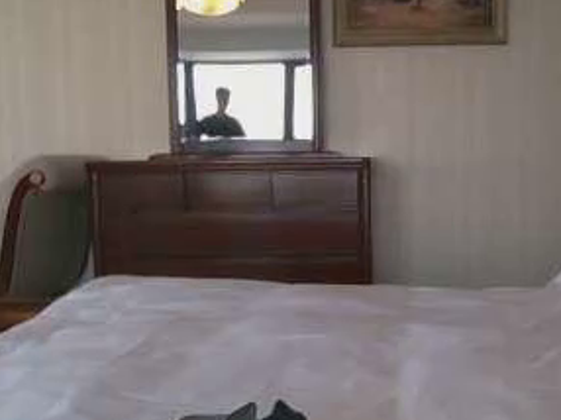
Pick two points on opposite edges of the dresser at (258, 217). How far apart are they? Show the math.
Real size ≈ 112.4 cm
Endpoints: (93, 217), (369, 217)
Apparent size = 369 - 93 = 276 px
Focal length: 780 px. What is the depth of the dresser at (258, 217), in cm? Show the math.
Depth = focal length × real size / apparent size = 780 × 112.4 / 276 = 317.7 cm
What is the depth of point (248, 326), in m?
1.198
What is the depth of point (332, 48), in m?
3.522
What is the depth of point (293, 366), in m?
1.022
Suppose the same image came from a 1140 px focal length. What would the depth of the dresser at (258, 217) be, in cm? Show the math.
Depth = focal length × real size / apparent size = 1140 × 112.4 / 276 = 464.3 cm
